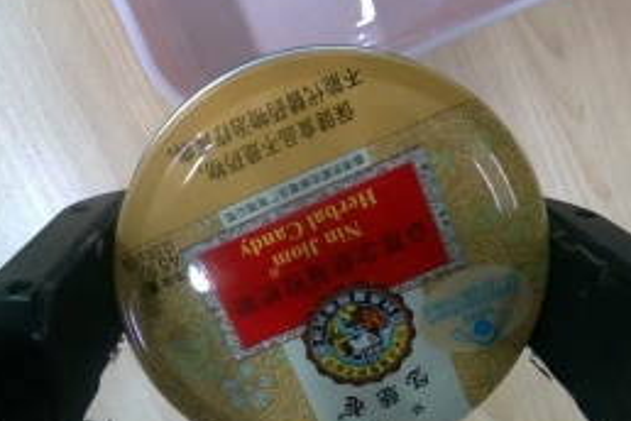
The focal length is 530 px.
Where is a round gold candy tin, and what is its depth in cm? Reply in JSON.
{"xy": [331, 250], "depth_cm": 8.1}
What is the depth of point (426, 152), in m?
0.079
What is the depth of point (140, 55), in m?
0.124
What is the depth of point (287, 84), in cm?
7.7
